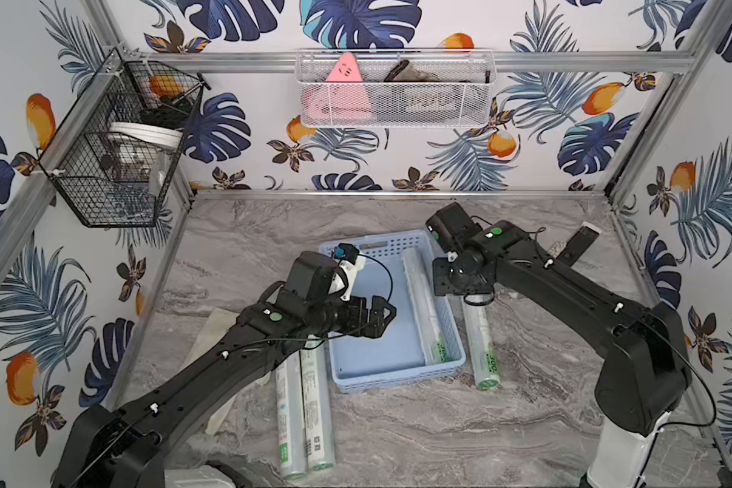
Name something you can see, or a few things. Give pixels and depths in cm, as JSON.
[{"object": "white container in wire basket", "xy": [154, 155], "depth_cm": 81.8}]
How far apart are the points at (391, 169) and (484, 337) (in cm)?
52.5
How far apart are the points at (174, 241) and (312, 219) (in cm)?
36.9
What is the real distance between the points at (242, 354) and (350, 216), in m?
0.695
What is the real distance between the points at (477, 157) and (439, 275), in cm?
51.1
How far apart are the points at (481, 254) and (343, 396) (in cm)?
43.9
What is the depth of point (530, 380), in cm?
91.6
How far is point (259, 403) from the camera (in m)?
0.884
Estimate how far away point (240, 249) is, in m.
1.125
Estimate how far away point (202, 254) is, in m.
1.124
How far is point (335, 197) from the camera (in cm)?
129.3
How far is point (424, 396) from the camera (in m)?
0.895
